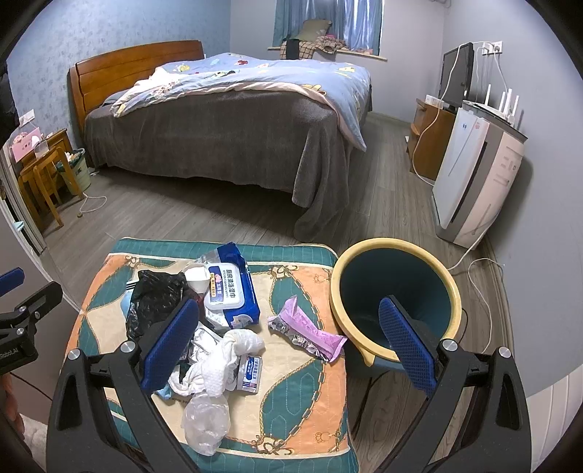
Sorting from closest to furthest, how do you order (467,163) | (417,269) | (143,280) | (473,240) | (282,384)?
(282,384)
(143,280)
(417,269)
(467,163)
(473,240)

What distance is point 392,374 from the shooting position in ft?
1.499

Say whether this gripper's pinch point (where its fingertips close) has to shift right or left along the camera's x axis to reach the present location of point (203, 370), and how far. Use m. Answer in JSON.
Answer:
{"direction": "left", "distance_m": 0.105}

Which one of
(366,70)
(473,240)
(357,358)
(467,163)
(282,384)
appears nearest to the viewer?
(282,384)

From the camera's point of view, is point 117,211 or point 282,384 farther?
point 117,211

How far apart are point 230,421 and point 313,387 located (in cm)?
12.1

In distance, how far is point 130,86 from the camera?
1348 mm

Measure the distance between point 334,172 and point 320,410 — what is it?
67.5 centimetres

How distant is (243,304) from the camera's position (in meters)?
0.323

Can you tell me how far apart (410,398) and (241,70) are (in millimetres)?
1272

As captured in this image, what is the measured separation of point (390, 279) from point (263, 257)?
0.290 metres

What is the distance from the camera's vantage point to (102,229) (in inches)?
31.67

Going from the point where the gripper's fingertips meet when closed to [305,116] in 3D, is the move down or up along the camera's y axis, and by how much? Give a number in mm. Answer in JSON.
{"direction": "up", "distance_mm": 383}

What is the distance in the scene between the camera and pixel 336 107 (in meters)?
0.580

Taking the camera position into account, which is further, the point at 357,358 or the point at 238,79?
the point at 238,79

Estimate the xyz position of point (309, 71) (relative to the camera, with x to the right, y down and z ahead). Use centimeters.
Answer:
(7.3, -58.8, 62.7)

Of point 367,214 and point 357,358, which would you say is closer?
point 357,358

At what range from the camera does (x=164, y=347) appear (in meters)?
0.071

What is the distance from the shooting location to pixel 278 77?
0.594 meters

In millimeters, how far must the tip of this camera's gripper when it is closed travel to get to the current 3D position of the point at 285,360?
210

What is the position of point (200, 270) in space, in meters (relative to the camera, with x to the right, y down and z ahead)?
(-0.143, 0.052, 0.344)

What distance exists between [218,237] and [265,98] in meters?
0.511

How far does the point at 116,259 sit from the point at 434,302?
2.282 ft

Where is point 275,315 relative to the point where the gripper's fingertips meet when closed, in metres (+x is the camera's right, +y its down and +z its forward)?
(-0.022, 0.086, 0.213)

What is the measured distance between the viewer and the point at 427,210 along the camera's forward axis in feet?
3.268

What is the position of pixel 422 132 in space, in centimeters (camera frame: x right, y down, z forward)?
(83.5, -66.0, 110.6)

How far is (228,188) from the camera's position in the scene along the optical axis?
3.394 feet
